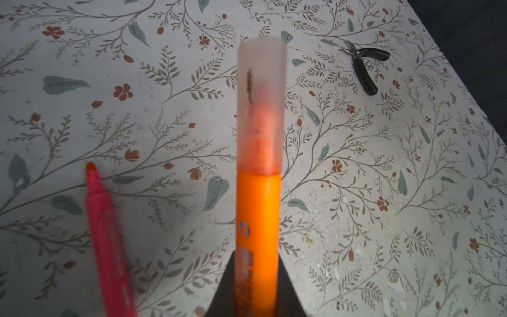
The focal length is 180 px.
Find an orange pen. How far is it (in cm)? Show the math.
Location: (252, 254)
Edges: (237, 176), (280, 177)
Apparent size = √((280 - 237)² + (177 - 176)²) = 43 px
Physical size ≈ 1.3 cm
Depth = focal length × physical size / apparent size = 180 × 1.3 / 43 = 5.4 cm
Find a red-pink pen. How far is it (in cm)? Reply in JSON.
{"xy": [109, 258], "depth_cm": 12.5}
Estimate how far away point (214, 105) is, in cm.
19.4
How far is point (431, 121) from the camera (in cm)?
30.5
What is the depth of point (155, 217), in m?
0.150
